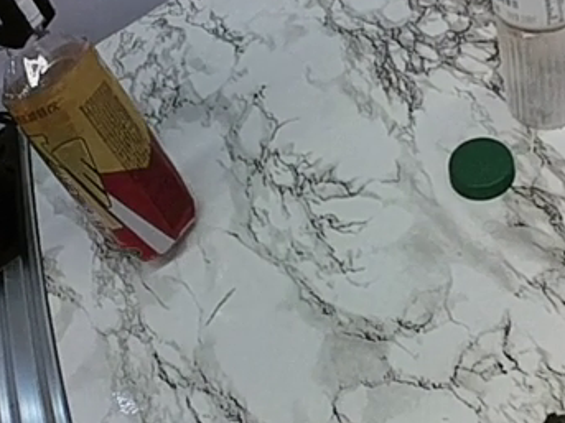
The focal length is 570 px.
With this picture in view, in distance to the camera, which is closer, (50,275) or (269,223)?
(269,223)

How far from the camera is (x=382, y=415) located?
0.876 feet

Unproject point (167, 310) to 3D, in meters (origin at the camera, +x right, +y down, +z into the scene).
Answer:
(-0.074, 0.063, 0.355)

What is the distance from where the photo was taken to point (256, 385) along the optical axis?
0.302 meters

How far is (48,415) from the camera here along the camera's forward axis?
1.113 feet

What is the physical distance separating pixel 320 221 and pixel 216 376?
0.373ft

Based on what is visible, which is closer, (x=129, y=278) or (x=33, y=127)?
(x=33, y=127)

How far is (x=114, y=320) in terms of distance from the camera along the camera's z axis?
1.198ft

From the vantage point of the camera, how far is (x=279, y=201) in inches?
14.75

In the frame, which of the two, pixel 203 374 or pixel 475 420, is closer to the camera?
pixel 475 420

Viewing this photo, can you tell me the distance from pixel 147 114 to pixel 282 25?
0.147 metres

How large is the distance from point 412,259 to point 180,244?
0.159 m

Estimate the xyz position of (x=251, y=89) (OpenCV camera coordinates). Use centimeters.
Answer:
(-2.6, -9.9, 45.8)

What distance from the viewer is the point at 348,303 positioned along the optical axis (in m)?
0.312

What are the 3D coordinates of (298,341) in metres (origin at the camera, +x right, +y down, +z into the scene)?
(0.009, 0.072, 0.309)

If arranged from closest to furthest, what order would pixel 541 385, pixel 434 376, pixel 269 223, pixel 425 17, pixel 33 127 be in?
pixel 541 385 → pixel 434 376 → pixel 33 127 → pixel 269 223 → pixel 425 17

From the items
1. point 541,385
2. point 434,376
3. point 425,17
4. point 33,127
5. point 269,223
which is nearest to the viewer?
point 541,385

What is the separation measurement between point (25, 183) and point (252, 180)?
0.245m

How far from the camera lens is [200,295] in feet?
1.158

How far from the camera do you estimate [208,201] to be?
0.398 m

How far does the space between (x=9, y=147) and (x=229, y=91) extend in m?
0.256

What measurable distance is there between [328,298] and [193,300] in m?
0.088

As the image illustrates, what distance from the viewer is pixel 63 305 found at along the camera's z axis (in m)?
0.391
